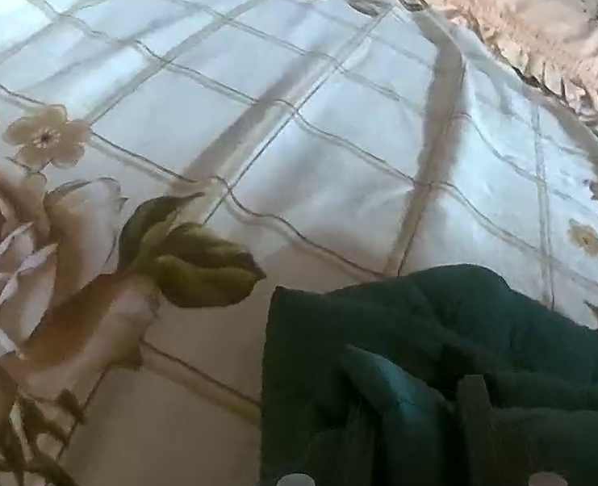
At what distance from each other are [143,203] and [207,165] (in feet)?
0.15

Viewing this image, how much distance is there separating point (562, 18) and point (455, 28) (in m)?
0.21

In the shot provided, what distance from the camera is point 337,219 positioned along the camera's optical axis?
11.15 inches

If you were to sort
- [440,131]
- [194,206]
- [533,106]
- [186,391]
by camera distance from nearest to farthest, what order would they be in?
[186,391], [194,206], [440,131], [533,106]

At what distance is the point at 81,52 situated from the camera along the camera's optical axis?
1.046ft

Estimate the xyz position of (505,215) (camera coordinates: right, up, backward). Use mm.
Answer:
(147, 21, -334)

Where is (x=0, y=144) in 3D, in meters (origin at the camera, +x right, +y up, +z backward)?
(-0.178, 0.058, -0.249)

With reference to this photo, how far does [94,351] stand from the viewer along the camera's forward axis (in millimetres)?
188

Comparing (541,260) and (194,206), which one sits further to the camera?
(541,260)

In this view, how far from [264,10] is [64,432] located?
1.284 feet

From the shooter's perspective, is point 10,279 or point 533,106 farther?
point 533,106

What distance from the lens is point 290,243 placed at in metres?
0.26

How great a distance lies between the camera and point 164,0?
39.6cm

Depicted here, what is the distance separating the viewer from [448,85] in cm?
42.7

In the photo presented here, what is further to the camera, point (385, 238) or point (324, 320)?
point (385, 238)

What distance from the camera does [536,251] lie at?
0.32 metres

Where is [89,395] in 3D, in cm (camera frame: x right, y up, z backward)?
(-8.6, -5.7, -17.9)

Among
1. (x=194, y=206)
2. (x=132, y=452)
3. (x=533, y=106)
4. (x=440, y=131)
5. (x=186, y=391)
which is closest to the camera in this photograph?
(x=132, y=452)

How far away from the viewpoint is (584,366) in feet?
0.70

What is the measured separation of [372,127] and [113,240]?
0.20 metres

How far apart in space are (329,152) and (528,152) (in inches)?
8.12

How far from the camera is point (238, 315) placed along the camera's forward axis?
0.23m

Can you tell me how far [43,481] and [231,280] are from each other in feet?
0.41
